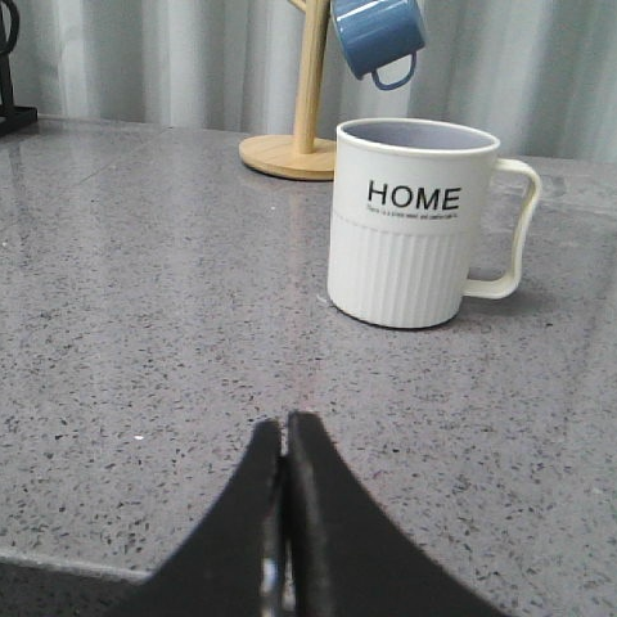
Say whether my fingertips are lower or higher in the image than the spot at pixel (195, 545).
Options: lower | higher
higher
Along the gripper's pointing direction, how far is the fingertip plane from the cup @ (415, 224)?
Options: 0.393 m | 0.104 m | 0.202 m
0.202 m
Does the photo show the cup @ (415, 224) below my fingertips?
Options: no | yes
no
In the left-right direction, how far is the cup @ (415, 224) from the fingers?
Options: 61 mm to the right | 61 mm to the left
61 mm to the right
